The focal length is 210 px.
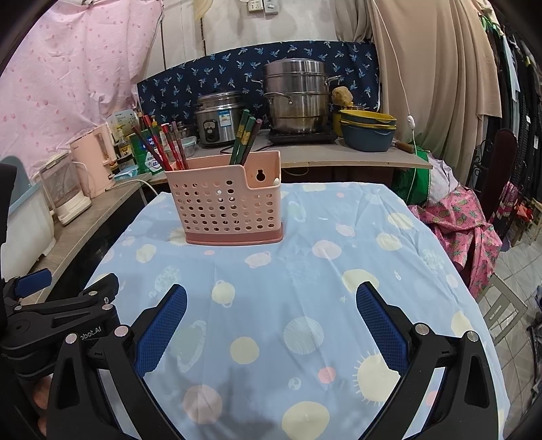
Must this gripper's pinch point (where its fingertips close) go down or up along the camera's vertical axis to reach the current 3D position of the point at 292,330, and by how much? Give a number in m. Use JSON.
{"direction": "down", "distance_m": 0.084}

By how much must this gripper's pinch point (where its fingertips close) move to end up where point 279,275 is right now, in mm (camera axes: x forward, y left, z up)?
(165, -9, -31)

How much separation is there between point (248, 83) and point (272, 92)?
1.193 feet

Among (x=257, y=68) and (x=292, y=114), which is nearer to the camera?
(x=292, y=114)

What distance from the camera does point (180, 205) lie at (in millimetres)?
334

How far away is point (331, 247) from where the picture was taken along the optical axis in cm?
33.5

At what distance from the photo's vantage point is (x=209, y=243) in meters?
0.37

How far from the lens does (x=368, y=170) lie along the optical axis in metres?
0.74

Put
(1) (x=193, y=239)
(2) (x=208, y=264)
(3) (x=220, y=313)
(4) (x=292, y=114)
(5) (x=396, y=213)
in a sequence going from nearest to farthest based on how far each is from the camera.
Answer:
(3) (x=220, y=313)
(2) (x=208, y=264)
(1) (x=193, y=239)
(5) (x=396, y=213)
(4) (x=292, y=114)

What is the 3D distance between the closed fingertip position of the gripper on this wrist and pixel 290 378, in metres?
0.13

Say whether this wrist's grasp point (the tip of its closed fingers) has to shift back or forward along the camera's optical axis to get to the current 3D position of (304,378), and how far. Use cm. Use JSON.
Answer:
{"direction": "forward", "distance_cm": 4.7}

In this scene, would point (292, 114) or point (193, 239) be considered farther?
point (292, 114)

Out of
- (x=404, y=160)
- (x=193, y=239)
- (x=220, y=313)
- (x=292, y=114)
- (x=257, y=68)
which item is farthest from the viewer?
(x=257, y=68)

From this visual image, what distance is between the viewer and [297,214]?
0.42m

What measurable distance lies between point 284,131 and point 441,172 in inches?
29.59

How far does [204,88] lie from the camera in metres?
0.95

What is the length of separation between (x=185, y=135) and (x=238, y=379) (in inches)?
44.49

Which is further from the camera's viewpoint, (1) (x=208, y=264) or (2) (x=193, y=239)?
(2) (x=193, y=239)

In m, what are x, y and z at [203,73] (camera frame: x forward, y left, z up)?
(0.893, 0.387, 0.862)

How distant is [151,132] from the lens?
26.0 centimetres

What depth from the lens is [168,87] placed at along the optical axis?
0.93 meters

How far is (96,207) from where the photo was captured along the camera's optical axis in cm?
48.4

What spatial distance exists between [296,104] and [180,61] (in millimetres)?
896

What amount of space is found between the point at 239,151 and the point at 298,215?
197 millimetres

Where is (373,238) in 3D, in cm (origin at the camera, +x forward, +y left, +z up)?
(34.7, -18.1, -1.9)

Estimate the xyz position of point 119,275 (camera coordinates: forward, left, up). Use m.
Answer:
(0.303, 0.279, -0.088)

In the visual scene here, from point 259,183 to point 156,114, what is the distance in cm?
117.7
